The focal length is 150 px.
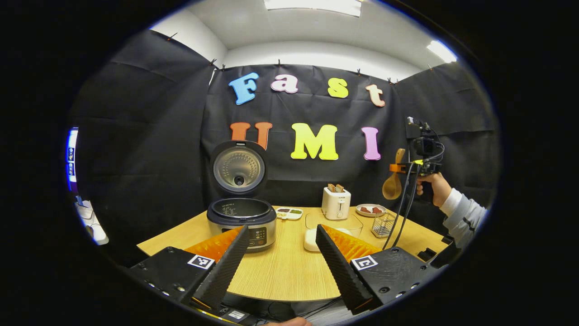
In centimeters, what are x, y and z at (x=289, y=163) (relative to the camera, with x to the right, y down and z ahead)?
(0.5, -1.0, 102.7)

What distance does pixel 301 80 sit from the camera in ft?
3.488

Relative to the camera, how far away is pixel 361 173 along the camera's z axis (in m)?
1.028

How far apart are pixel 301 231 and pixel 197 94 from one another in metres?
1.284

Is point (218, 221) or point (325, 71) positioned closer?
point (218, 221)

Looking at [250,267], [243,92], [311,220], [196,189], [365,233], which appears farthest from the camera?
[243,92]

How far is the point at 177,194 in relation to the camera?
2.466 ft

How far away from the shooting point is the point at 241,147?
1.594 ft

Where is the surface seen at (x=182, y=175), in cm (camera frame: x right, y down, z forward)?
(-74.2, 8.7, 80.0)

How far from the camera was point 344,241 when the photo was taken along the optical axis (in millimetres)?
104

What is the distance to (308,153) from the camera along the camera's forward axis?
41.00 inches

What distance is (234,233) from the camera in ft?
0.394

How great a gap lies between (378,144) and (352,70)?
2.995 ft

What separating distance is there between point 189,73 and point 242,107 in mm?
611

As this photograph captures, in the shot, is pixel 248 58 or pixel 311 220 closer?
pixel 311 220

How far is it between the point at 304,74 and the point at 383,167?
1154mm

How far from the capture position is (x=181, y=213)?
745 millimetres
